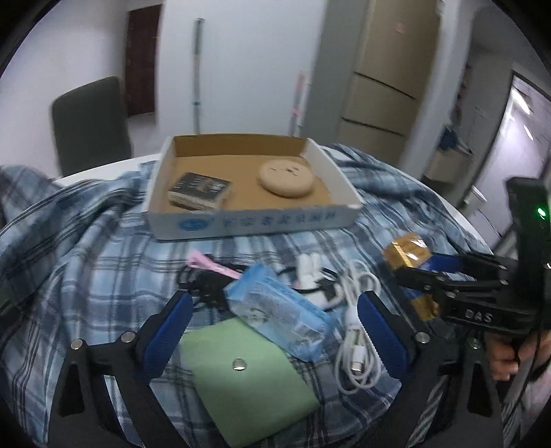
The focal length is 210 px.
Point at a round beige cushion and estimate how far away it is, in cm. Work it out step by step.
Position in the image: (285, 179)
Opposite edges: (258, 174), (314, 181)
Size in the image = √((314 - 258)² + (181 - 174)²) = 56 px
Real size ≈ 8.1 cm
Depth = focal length × real size / size in the image = 210 × 8.1 / 56 = 30.4 cm
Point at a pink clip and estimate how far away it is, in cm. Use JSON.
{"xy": [203, 263], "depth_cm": 16.3}
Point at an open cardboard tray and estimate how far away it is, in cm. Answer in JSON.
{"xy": [255, 224], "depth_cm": 21.4}
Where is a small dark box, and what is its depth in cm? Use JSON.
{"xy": [199, 194], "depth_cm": 22.4}
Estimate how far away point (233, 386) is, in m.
0.114
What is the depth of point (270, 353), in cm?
13.8
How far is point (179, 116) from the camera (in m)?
1.064
